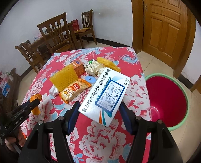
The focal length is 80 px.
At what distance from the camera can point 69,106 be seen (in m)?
0.216

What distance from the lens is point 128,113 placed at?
85 mm

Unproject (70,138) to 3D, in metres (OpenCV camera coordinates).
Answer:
(-0.078, 0.147, 0.153)

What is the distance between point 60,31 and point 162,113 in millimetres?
1386

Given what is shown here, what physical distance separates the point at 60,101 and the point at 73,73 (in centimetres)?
10.5

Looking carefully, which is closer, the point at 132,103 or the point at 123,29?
the point at 132,103

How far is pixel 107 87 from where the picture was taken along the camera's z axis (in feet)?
0.380

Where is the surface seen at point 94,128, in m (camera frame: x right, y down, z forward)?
(-0.012, 0.114, 0.167)

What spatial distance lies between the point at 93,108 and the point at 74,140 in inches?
5.30

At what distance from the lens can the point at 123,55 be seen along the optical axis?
34.7 centimetres

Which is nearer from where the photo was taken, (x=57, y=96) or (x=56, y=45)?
(x=57, y=96)

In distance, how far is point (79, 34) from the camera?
1320 millimetres

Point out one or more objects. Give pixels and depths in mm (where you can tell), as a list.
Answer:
- white medicine box [105,95]: 110 mm
- small blue disc [90,78]: 271 mm
- yellow foam net [64,78]
- orange carton [78,67]: 267 mm
- snack packet [74,91]: 223 mm

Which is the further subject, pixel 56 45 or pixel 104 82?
pixel 56 45

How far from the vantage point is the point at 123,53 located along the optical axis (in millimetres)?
353

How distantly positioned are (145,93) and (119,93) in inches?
5.66

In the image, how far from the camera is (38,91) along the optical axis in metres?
0.280

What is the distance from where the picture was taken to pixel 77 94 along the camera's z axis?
23.3cm
